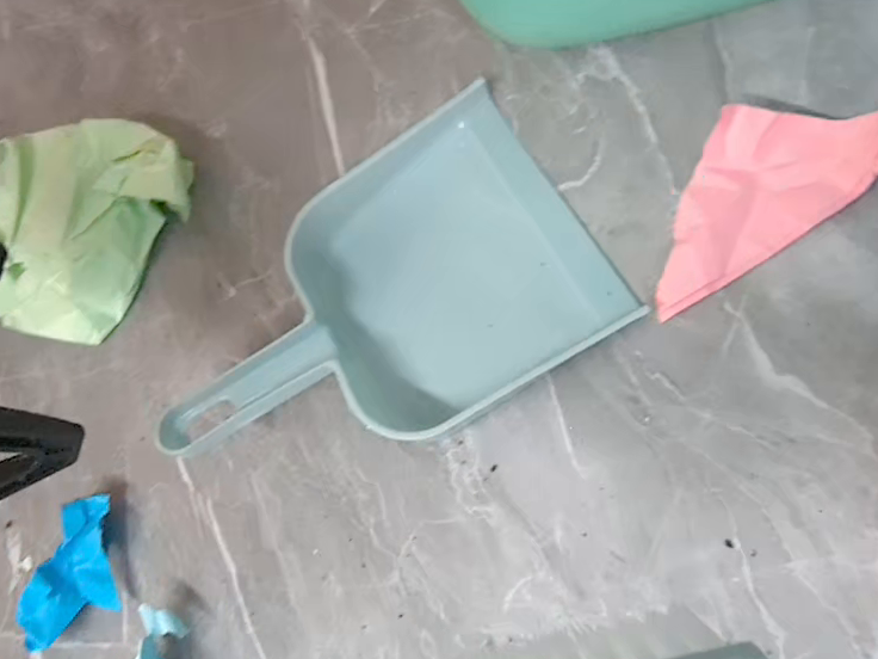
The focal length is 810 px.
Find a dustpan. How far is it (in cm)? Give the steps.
Pixel: (452, 278)
Edges: (196, 452), (561, 197)
Span in the image = √((561 − 196)² + (452 − 197)²) = 445 px
Real span ≈ 18.7 cm
Distance from the camera = focal length × real span / span in the image = 810 × 18.7 / 445 = 34.0 cm
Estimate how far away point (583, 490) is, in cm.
30.0
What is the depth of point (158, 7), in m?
0.455
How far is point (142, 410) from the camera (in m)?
0.381
